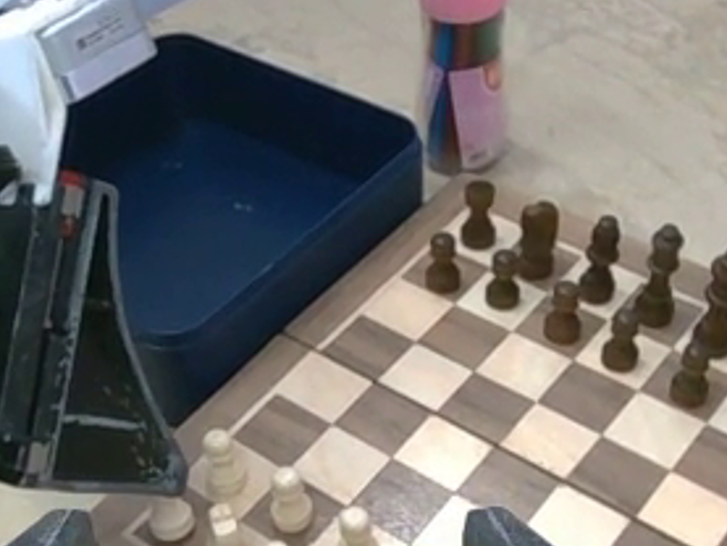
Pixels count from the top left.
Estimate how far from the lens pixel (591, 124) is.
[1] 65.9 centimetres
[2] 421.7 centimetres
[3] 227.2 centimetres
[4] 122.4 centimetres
[1]
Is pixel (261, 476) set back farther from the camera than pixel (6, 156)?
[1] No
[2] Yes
[2]
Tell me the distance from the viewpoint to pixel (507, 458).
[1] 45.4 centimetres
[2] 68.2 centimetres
[1]
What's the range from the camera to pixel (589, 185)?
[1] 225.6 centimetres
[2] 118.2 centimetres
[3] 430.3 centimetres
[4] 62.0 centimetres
[4]
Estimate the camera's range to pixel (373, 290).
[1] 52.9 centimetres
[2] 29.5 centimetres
[1]
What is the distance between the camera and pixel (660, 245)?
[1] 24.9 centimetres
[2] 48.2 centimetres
[2]
